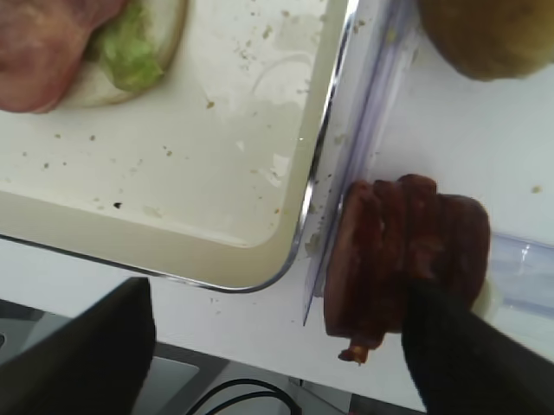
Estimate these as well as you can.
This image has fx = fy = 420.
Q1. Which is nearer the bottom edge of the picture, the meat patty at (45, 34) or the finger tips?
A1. the finger tips

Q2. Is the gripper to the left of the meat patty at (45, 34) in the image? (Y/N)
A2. N

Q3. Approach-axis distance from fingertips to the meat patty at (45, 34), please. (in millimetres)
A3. 69

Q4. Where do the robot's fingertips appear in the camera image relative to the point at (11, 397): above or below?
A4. above

